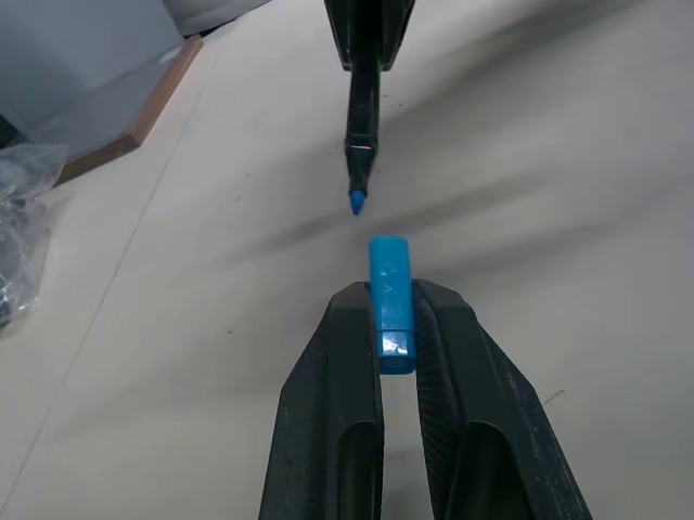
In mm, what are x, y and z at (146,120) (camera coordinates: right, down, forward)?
(-230, -164, 492)

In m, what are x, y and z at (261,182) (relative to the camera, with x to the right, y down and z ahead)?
(-0.057, -0.054, 0.289)

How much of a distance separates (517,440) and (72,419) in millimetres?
236

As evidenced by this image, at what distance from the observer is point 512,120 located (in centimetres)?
21.5

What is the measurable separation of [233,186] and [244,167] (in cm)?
2.2

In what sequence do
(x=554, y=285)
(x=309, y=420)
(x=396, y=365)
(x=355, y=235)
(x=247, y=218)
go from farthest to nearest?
(x=247, y=218) > (x=355, y=235) > (x=554, y=285) > (x=396, y=365) > (x=309, y=420)

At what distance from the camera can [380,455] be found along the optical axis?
0.202 ft

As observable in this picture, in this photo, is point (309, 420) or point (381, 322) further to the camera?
point (381, 322)

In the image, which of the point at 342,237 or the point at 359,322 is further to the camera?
the point at 342,237

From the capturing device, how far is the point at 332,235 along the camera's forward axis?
218mm

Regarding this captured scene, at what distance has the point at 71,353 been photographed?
0.258 metres

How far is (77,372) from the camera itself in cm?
24.2

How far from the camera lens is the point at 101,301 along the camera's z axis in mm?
283

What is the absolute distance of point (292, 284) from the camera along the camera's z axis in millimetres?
208

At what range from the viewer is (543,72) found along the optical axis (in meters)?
0.232

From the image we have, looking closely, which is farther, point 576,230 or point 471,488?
point 576,230

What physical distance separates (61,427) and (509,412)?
240mm

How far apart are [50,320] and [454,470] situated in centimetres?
32.3

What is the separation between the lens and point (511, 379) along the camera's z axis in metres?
0.067

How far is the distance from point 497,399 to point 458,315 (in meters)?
0.019

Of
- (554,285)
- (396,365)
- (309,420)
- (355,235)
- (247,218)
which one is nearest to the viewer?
(309,420)

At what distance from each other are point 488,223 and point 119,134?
0.443 meters

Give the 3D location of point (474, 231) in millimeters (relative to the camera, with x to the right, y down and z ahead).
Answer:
(53, -13, 179)
